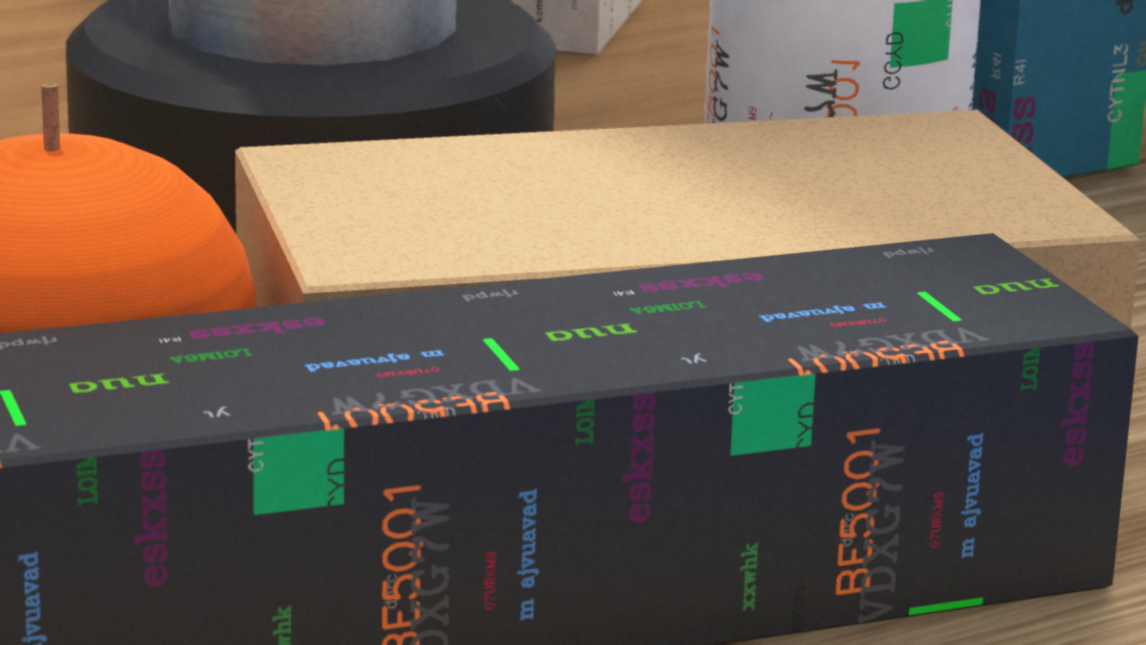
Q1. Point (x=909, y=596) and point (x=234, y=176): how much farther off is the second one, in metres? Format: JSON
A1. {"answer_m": 0.12}

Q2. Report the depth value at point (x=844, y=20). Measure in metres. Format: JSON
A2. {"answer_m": 0.56}

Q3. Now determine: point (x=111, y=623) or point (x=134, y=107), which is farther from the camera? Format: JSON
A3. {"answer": "point (x=134, y=107)"}

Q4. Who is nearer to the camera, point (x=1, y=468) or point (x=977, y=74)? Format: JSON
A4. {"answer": "point (x=1, y=468)"}

